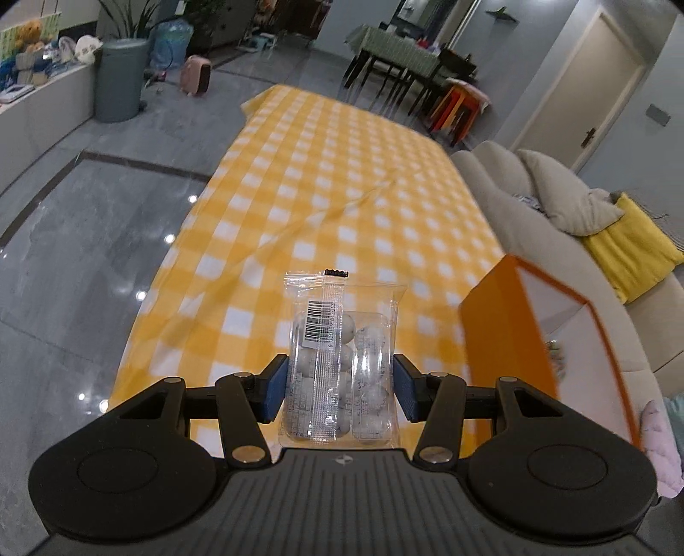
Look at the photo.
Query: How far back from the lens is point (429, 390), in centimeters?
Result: 10.4 cm
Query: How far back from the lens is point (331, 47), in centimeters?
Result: 390.5 cm
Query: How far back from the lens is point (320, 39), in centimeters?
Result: 383.7 cm
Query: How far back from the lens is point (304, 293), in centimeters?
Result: 15.6 cm
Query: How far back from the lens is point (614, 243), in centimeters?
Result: 92.6 cm
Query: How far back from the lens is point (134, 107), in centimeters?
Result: 113.9 cm
